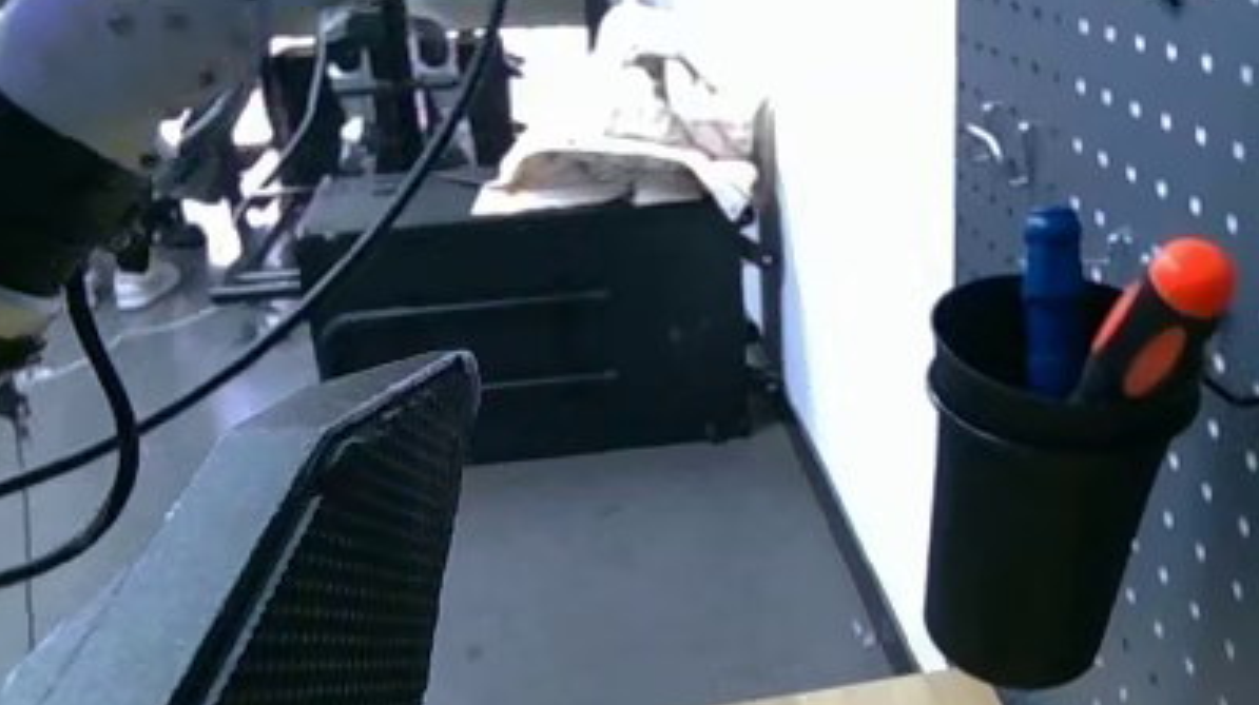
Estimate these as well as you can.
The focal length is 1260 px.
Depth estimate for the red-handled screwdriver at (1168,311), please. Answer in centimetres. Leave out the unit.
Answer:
31.0
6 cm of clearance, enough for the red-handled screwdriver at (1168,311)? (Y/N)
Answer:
Y
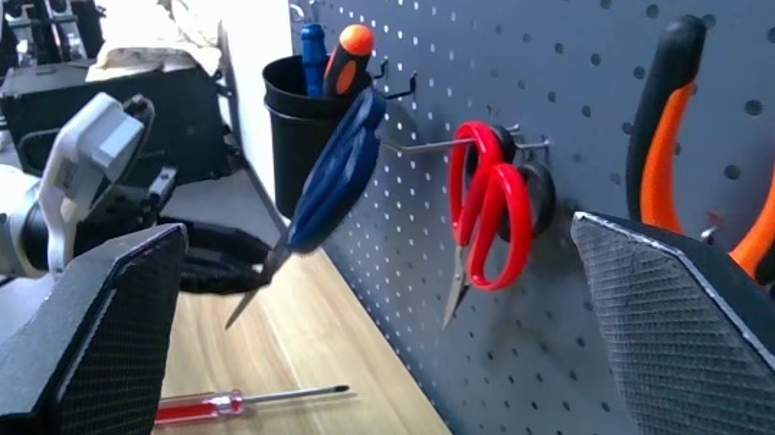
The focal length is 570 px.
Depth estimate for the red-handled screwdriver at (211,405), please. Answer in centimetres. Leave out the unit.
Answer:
48.8
